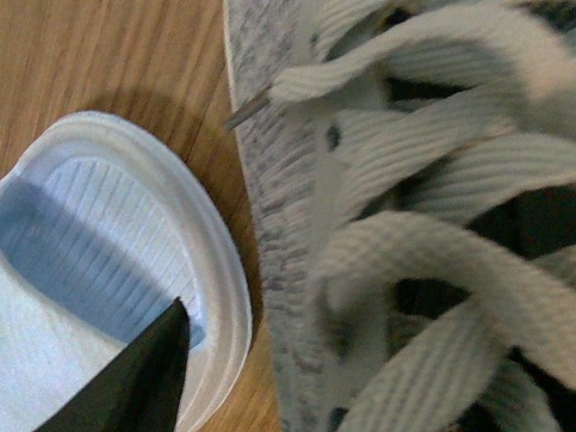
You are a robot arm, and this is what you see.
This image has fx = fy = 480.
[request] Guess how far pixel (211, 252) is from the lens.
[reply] roughly 13.4 cm
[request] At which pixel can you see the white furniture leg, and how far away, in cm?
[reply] not visible
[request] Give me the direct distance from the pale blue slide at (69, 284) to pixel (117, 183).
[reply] roughly 4.0 cm
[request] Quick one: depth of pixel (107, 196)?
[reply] roughly 13.9 cm
